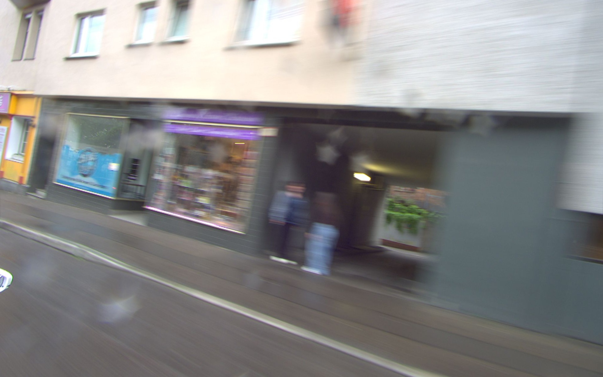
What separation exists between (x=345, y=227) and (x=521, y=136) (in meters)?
7.80

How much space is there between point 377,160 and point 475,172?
5.56 m

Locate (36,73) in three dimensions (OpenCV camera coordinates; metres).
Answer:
(-10.20, -4.55, 11.88)

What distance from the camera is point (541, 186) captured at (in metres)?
4.66

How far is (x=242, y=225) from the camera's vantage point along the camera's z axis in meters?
6.96

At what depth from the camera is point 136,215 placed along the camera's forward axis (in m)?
9.83

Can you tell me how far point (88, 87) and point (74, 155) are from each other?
8.41 feet

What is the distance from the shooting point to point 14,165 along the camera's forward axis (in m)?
11.9

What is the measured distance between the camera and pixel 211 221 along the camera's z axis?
26.6ft

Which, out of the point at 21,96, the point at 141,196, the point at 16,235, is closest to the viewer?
the point at 16,235

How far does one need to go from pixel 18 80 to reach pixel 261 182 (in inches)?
499

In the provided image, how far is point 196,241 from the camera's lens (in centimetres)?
756

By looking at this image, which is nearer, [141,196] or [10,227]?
[10,227]

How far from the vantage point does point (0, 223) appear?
6853mm

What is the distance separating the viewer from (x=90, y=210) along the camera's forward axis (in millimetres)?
9551

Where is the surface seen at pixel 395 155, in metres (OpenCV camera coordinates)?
(2.70, -1.17, 9.02)

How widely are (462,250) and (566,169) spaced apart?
1828 millimetres

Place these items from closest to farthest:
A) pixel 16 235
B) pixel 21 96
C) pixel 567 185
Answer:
pixel 567 185, pixel 16 235, pixel 21 96

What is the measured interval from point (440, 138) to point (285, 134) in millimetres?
3364

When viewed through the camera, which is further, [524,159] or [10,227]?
[10,227]

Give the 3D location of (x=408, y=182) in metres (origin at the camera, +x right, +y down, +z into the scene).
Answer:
(5.05, -0.67, 14.86)

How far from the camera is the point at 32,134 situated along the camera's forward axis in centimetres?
1148

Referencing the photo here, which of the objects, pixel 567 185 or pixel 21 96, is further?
pixel 21 96
